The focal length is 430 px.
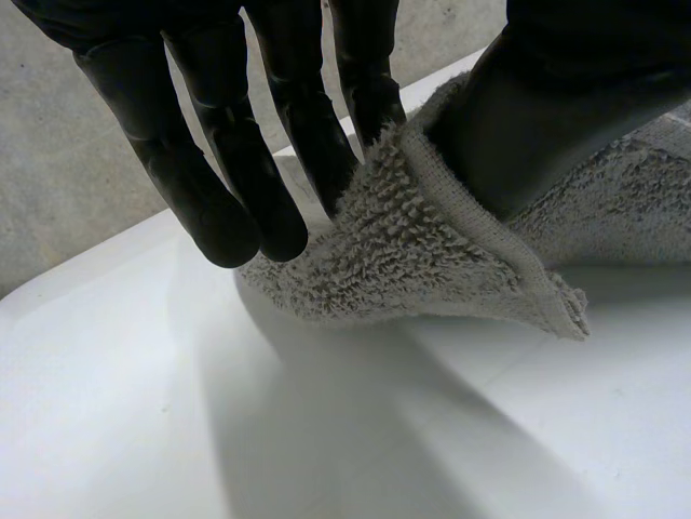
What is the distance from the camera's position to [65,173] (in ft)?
1.767

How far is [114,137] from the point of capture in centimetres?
54.7

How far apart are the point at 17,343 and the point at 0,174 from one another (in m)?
0.251

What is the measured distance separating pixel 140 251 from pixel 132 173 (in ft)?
0.520

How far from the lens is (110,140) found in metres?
0.546

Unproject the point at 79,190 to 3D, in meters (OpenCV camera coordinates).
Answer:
(-0.350, -0.095, 0.551)

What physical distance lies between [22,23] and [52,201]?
20.3 centimetres

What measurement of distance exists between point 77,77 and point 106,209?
6.47 inches

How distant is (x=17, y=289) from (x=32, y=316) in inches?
6.24

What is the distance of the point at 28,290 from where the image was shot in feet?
1.709

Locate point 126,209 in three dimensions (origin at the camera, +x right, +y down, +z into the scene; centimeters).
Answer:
(-30.3, -7.4, 58.1)

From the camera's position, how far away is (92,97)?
523mm

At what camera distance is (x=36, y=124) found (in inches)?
20.09

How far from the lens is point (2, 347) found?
39.2 centimetres

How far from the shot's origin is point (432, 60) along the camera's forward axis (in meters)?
0.688

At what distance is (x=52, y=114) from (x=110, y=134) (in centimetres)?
6.4

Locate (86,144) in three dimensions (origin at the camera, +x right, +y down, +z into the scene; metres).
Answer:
(-0.332, -0.152, 0.537)

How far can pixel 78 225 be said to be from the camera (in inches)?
22.21
